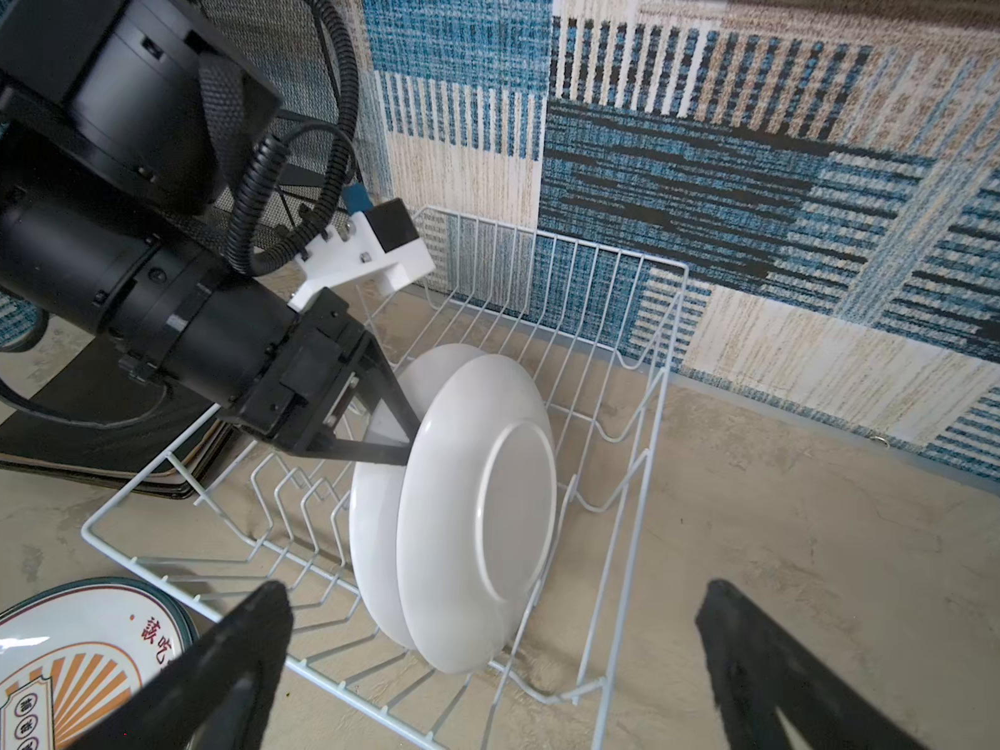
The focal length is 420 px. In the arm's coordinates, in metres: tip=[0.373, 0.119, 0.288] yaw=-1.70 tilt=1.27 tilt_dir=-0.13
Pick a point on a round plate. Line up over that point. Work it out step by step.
Round plate: pixel (480, 480)
Spot straight below the gripper: below the image
Error right in the image ≈ -0.008 m
Error up in the image ≈ 0.108 m
Image right, in the arm's axes = (cos(yaw), sin(yaw)) = (cos(-1.70), sin(-1.70)) = (-0.129, -0.992)
Image up, in the arm's axes = (-sin(yaw), cos(yaw)) = (0.992, -0.129)
Move = error right · image right + error up · image up = -0.008 · (-0.129, -0.992) + 0.108 · (0.992, -0.129) = (0.108, -0.006) m
New position = tip + move = (0.373, 0.119) + (0.108, -0.006) = (0.481, 0.113) m
Length of the move = √(0.108² + (-0.006)²) = 0.108 m
Lined up before the move (within 0.02 m)? 0.108 ≥ 0.02, so no
